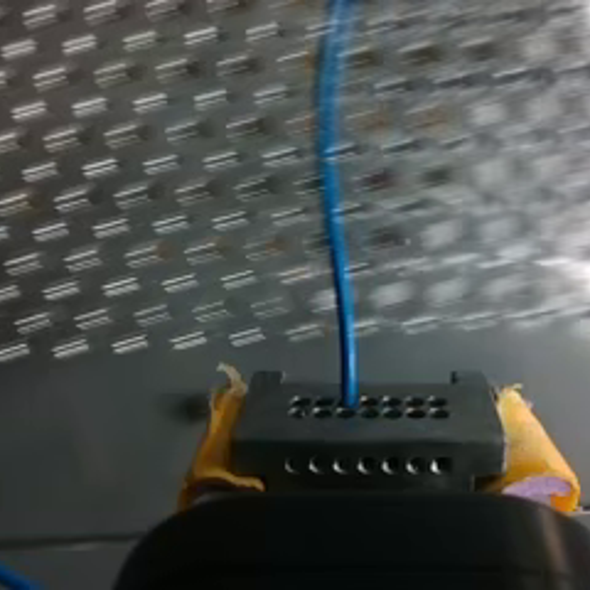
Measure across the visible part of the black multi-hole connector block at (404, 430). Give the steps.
Physical size ≈ 4.1 cm
Endpoints: (237, 430), (500, 430)
Size in the image = 500 − 237 = 263 px
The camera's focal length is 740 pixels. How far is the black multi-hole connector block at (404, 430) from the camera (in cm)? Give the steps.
Depth = focal length × physical size / size in the image = 740 × 4.1 / 263 = 11.5 cm
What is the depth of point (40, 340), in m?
0.252
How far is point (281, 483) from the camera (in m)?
0.113
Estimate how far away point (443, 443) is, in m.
0.111
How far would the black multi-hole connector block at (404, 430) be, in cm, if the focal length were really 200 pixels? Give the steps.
Depth = focal length × physical size / size in the image = 200 × 4.1 / 263 = 3.1 cm
